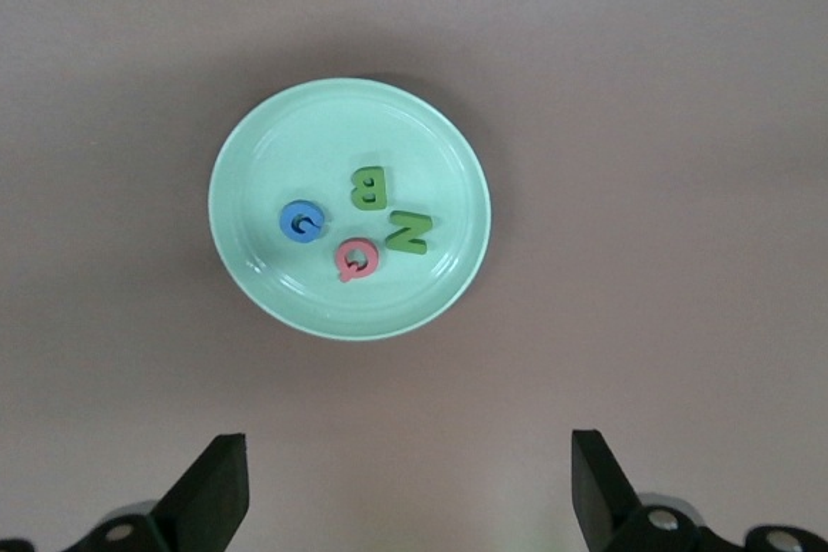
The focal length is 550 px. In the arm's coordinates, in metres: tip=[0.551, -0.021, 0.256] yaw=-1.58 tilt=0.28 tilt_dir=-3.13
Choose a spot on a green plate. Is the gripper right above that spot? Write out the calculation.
Green plate: pixel (259, 133)
Going straight down, the gripper lands at: (424, 186)
Offset right in the picture ≈ -0.112 m
Offset up in the picture ≈ 0.043 m
Picture right, in the arm's axes = (cos(yaw), sin(yaw)) = (cos(-1.58), sin(-1.58)) = (-0.009, -1.000)
Picture up, in the arm's axes = (-sin(yaw), cos(yaw)) = (1.000, -0.009)
Move = offset right × picture right + offset up × picture up = -0.112 × (-0.009, -1.000) + 0.043 × (1.000, -0.009) = (0.044, 0.112) m
Goal = tip + move = (0.551, -0.021) + (0.044, 0.112) = (0.595, 0.091) m
Length of the move = √(0.044² + 0.112²) = 0.120 m
Lined up (within 0.02 m)? 0.120 ≥ 0.02, so no
